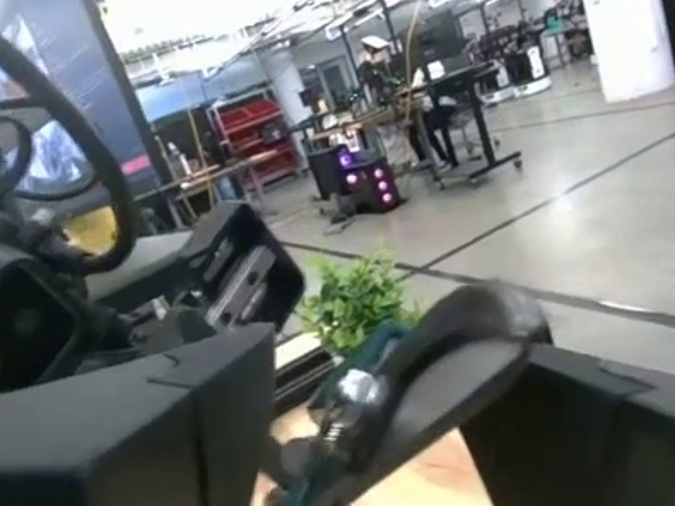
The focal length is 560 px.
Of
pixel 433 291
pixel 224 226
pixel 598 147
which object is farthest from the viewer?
pixel 598 147

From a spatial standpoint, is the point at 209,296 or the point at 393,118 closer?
the point at 209,296

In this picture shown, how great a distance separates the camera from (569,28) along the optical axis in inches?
217.90

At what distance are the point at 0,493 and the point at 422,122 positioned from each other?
15.186 feet

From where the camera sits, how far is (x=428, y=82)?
4.304 meters

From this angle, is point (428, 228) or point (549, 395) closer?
point (549, 395)

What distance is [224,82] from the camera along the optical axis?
16.710ft

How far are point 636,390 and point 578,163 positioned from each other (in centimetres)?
454.6

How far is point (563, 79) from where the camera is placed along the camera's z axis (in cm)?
574.8

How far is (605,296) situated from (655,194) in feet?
3.954

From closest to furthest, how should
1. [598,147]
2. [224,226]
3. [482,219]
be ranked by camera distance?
[224,226], [482,219], [598,147]

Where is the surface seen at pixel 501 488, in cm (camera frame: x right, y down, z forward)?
(2.6, 3.8, 9.1)

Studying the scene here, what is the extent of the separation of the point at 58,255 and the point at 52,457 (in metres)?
0.178

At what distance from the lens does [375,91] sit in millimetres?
4757

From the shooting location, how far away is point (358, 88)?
5.008 metres

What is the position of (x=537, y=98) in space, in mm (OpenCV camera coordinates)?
(2115, -1645, 6006)

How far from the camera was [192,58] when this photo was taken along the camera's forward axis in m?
5.005

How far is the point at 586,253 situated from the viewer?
276.0cm

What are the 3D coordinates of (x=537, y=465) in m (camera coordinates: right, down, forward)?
(0.029, 0.031, 0.082)

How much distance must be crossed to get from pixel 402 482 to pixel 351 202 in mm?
4364

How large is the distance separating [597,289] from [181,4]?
4.299m

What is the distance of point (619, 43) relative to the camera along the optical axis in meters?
5.000

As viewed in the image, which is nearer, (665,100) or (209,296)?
(209,296)
